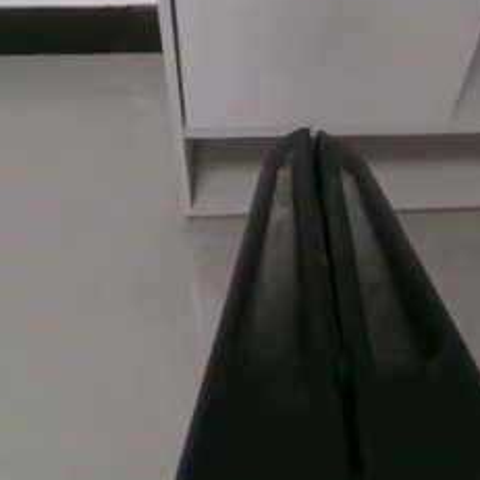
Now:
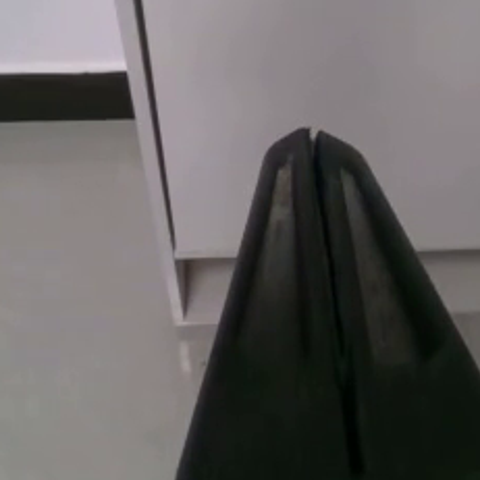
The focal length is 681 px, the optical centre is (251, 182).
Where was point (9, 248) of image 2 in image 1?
[35, 156]
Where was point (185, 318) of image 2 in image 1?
[193, 208]
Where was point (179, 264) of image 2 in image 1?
[188, 144]
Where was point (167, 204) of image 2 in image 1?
[179, 80]
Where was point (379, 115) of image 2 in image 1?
out of view
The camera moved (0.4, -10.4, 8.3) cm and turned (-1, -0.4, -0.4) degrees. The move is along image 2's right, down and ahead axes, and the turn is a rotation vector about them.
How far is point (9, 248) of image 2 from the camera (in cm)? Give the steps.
In image 1: (35, 156)
Lens distortion: small
Without the rotation = (35, 156) rotated by (1, 0.4, 0.4) degrees = (40, 143)
Parallax in y = 143 - 248 = -105 px
Pixels from centre = 143 - 182 = -39 px
Depth = (focal length * move down - pixels from centre * move ahead) / parallax = (681 * (-10.4) - (-39) * 8.3) / (-105) = (-7082.4 - (-323.7)) / (-105) = -6758.7 / (-105) = 64.4 cm
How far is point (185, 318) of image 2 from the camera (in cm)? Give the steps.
In image 1: (193, 208)
Lens distortion: small
Without the rotation = (193, 208) rotated by (1, 0.4, 0.4) degrees = (198, 196)
Parallax in y = 196 - 318 = -122 px
Pixels from centre = 196 - 182 = 14 px
Depth = (focal length * move down - pixels from centre * move ahead) / parallax = (681 * (-10.4) - 14 * 8.3) / (-122) = (-7082.4 - 116.2) / (-122) = -7198.6 / (-122) = 59.0 cm
